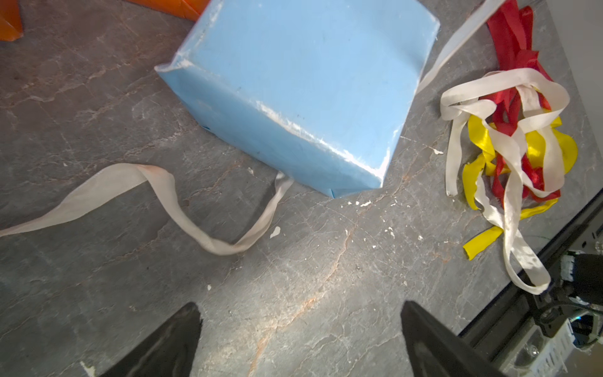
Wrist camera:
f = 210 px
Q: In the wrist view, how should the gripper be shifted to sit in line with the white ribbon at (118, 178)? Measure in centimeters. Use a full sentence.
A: Along its own axes, the gripper should go toward the white ribbon at (118, 178) by 13.0 cm to the left and 2.7 cm up.
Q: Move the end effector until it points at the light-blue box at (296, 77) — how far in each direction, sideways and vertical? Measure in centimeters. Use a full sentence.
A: To aim the arm at the light-blue box, jog it 0.2 cm to the left and 8.8 cm up.
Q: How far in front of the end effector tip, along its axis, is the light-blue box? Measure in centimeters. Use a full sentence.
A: Only counting the approach direction, the light-blue box is forward of the fingertip plane by 6.6 cm.
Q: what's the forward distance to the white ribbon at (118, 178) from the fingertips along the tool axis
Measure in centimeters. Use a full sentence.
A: Along where the gripper points, the separation between its tips and the white ribbon at (118, 178) is 7.6 cm.
